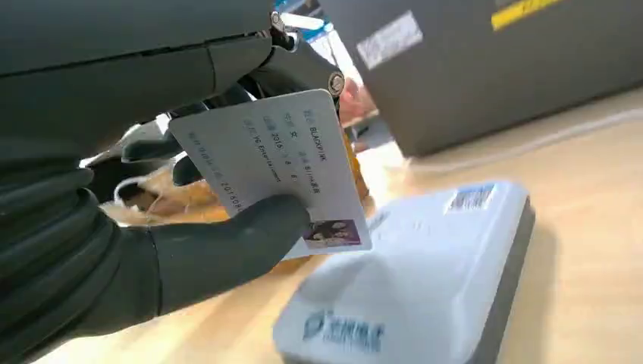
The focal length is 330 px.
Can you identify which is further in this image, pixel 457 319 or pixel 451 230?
pixel 451 230

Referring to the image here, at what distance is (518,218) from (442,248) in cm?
3.6

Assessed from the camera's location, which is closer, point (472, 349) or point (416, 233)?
point (472, 349)

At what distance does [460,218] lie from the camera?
14.3 cm

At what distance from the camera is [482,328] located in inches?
3.68

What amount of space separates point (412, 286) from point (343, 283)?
33 mm

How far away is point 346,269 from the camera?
147 millimetres

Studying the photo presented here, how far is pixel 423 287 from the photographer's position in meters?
0.111

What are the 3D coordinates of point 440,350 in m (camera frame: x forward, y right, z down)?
(0.087, 0.032, 0.044)

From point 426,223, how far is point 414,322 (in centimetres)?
6.3

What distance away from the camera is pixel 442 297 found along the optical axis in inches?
4.04

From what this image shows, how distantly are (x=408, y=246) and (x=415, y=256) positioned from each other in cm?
1.0

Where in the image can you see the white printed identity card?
[274, 162]

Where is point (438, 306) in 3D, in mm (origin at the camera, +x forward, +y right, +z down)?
(100, 36, 37)

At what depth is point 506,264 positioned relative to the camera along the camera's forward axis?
0.387ft

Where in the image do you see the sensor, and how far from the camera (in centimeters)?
[425, 274], 11.8 centimeters

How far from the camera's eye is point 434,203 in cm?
17.0

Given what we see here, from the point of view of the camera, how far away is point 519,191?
146 millimetres
